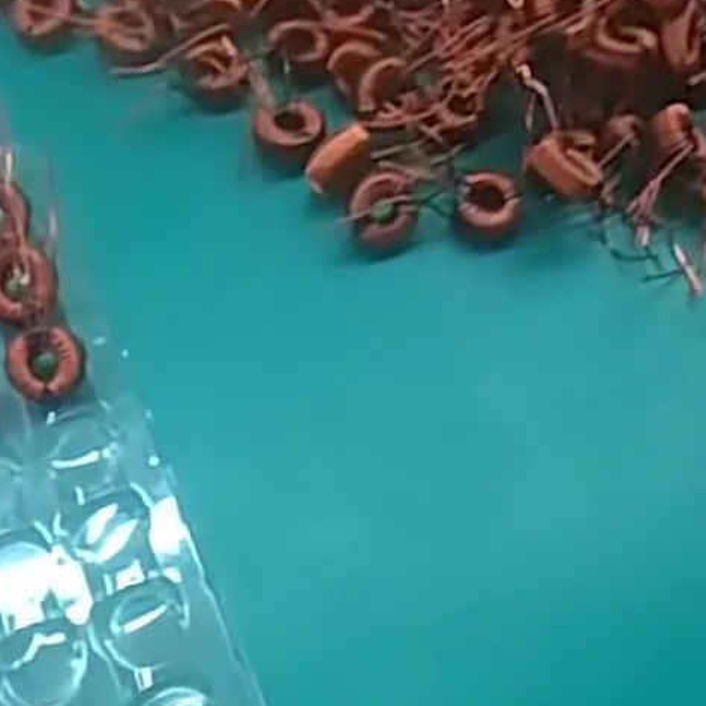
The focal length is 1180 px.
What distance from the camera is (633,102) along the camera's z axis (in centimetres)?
46.0

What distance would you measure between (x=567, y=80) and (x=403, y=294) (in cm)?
10.1

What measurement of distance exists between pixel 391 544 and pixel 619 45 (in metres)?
0.199

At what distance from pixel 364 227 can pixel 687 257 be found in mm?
119

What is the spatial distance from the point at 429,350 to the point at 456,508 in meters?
0.062

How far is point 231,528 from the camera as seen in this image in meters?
0.411

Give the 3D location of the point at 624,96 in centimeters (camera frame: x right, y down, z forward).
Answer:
(10.2, -9.6, 46.2)

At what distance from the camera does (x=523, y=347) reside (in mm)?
431

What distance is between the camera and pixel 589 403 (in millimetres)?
419

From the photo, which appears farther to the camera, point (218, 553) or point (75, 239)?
point (75, 239)

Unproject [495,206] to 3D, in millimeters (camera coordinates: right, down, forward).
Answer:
(53, -54, 451)

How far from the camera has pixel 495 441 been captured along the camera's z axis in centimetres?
41.4

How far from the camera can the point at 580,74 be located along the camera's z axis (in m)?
0.459

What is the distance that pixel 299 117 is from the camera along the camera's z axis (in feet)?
1.522

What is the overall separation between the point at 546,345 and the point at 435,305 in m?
0.043

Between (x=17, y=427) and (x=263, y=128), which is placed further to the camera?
(x=263, y=128)

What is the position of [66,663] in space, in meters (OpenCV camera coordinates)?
(-0.092, 0.100, 0.369)

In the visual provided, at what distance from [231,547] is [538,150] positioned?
177 mm

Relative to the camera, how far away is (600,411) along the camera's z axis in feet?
1.373

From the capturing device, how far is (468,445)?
414 mm

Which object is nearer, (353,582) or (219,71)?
(353,582)
